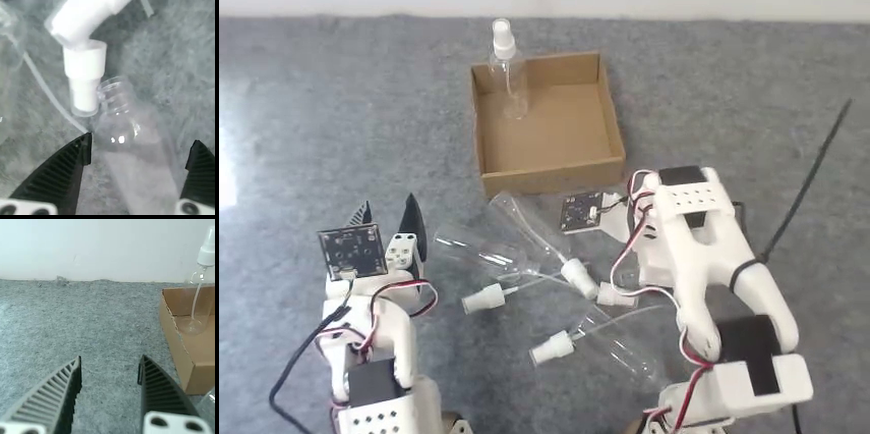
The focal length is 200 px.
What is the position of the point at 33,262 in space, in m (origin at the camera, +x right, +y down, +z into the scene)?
(-0.218, -0.189, 0.591)

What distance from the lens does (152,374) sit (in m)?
0.105

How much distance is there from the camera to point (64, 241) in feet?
1.774

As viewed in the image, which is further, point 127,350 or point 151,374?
point 127,350

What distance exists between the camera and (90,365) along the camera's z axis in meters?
0.340

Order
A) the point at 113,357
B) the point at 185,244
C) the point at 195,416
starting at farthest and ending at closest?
the point at 185,244 → the point at 113,357 → the point at 195,416

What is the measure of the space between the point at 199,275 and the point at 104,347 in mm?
196

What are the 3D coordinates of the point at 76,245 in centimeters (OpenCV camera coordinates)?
(-8.3, -21.6, 54.2)

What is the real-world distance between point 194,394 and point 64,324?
0.275 m

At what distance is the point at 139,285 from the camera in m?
0.542

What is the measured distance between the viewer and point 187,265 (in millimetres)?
530

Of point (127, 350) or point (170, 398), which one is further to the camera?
point (127, 350)

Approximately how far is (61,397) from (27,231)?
0.566 m

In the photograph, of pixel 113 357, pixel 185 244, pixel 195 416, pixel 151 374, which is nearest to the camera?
pixel 195 416

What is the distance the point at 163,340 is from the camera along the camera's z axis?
0.381 metres

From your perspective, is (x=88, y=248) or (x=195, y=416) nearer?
(x=195, y=416)

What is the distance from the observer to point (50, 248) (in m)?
0.557

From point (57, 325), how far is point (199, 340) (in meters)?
0.283

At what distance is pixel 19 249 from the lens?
0.573m

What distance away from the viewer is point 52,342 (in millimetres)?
387

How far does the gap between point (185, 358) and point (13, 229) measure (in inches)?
21.19

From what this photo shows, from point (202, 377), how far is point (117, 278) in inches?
15.56

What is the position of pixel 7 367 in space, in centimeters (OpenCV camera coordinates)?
(-17.3, 7.0, 34.6)
